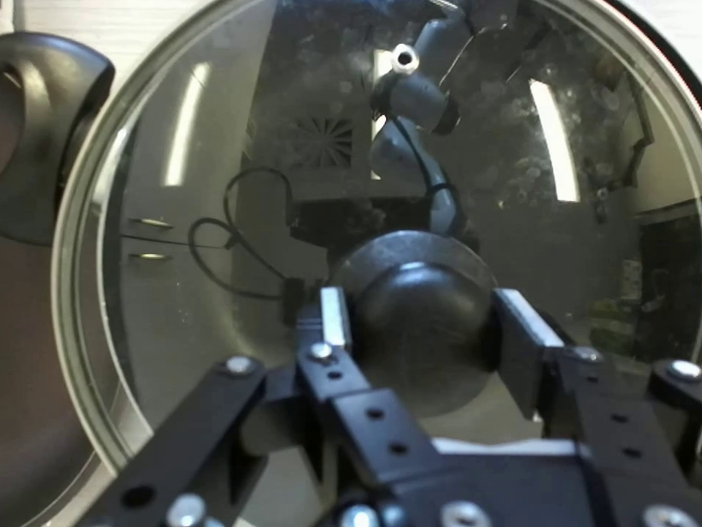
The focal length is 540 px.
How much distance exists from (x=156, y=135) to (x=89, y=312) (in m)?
0.08

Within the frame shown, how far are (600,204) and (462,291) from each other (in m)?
0.10

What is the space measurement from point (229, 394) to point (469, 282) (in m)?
0.08

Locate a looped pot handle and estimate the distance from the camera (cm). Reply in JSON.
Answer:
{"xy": [58, 138], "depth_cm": 20.1}

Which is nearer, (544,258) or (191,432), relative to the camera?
(191,432)

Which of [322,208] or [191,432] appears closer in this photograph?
[191,432]

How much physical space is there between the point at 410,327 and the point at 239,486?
66 mm

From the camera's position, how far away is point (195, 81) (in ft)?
0.66

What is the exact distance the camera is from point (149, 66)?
196mm

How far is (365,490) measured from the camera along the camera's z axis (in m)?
0.09

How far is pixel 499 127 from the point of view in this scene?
0.693 feet

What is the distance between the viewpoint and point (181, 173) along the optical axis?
0.21 metres

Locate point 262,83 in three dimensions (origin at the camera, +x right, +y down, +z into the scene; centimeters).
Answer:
(-3.4, -6.8, 20.2)

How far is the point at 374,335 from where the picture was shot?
0.515 feet

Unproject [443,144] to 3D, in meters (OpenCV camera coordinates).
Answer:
(0.036, -0.046, 0.210)

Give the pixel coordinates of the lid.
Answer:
(200,219)

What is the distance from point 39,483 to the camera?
31.0cm

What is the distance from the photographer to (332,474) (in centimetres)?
10.8
